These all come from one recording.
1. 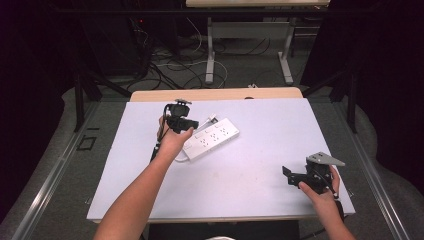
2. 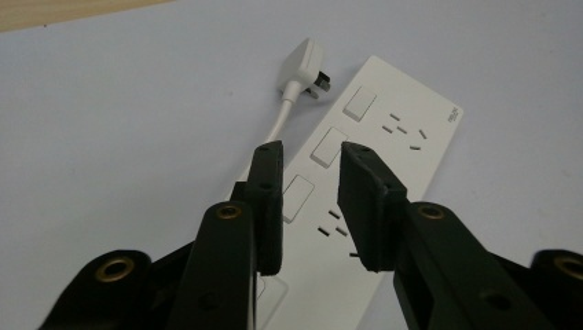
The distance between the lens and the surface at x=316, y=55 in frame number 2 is 0.222 m.
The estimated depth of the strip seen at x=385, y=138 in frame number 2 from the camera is 0.208 m.
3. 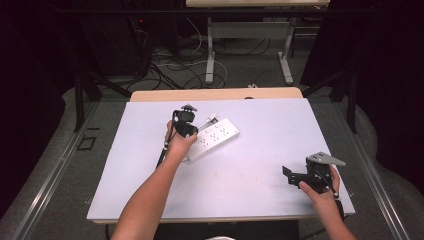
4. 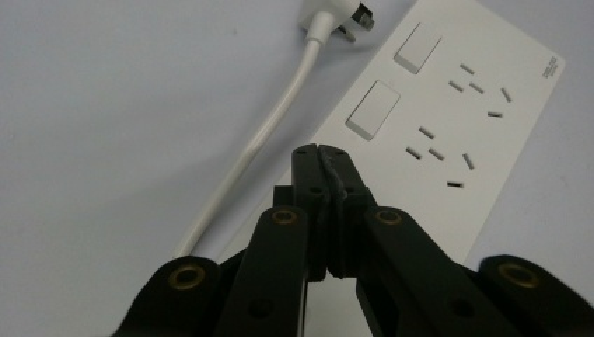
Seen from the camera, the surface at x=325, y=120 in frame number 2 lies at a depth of 0.208 m.
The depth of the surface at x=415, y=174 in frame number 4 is 0.135 m.
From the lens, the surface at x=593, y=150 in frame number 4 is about 0.177 m away.
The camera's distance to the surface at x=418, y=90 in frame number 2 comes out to 0.229 m.
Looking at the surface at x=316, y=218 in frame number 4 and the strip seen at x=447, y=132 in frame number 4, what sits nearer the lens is the surface at x=316, y=218 in frame number 4.
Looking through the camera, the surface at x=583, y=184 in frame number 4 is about 0.170 m away.
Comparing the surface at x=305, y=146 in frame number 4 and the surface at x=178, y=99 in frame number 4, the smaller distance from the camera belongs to the surface at x=305, y=146 in frame number 4.
